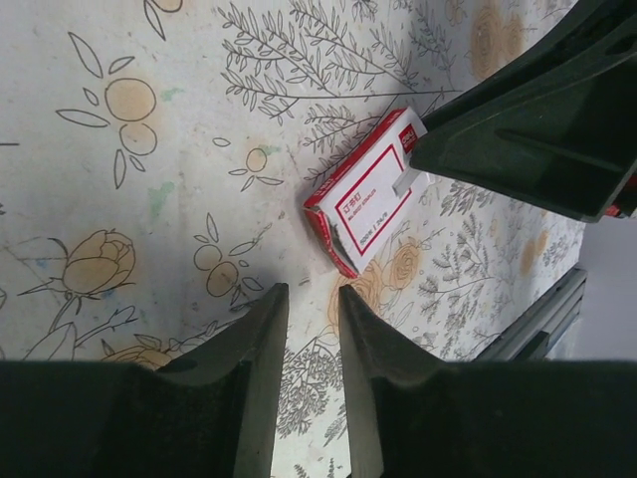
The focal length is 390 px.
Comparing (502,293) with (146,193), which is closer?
(146,193)

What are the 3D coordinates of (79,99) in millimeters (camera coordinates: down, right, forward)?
(-35, -58, 92)

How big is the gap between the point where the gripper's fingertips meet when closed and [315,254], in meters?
0.02

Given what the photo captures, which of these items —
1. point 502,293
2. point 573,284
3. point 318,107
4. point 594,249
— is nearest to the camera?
point 318,107

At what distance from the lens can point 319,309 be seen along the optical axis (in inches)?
6.72

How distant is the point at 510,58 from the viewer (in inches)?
10.10

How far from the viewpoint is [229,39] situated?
11.6 centimetres

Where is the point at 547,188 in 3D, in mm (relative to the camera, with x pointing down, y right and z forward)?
(-25, 101, 170)

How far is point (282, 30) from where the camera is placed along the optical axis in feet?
0.42

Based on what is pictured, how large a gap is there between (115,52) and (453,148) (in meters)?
0.13

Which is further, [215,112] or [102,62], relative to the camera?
[215,112]

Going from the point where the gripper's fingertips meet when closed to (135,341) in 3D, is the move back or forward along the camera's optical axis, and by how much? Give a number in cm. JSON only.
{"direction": "back", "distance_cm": 3.5}

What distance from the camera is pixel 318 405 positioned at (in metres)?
0.18

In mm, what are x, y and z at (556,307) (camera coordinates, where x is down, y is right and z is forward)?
(83, 309, 502)

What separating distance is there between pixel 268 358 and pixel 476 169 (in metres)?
0.13

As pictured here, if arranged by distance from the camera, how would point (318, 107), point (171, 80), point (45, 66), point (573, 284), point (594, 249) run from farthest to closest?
1. point (594, 249)
2. point (573, 284)
3. point (318, 107)
4. point (171, 80)
5. point (45, 66)

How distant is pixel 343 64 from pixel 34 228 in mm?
118

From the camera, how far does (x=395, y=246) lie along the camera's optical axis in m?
0.20

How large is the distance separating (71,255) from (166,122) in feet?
0.14

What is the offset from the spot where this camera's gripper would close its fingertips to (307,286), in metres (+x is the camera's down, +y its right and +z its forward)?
(-0.001, -0.002, 0.013)

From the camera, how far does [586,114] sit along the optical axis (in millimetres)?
152

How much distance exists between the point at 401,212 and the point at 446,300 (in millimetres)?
110

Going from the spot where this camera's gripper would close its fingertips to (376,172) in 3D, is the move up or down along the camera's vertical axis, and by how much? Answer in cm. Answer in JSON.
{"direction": "up", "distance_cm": 4.8}

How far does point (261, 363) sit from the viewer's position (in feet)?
0.28

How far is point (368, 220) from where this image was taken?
161 mm

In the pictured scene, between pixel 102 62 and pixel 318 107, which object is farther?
pixel 318 107

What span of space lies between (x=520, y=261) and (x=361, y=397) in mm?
333
